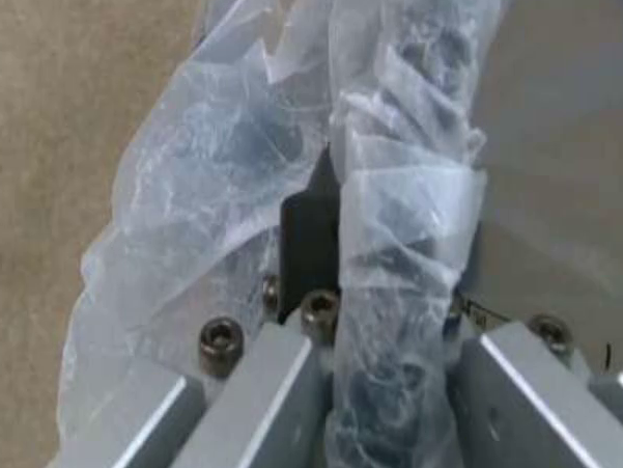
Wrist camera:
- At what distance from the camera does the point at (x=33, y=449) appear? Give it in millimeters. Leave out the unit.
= 357
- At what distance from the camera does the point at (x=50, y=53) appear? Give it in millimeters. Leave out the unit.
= 415
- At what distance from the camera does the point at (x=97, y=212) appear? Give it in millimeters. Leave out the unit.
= 394
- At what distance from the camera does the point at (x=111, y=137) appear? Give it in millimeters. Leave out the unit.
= 407
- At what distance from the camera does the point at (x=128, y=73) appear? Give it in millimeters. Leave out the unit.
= 421
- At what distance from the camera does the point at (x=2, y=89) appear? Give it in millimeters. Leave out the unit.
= 403
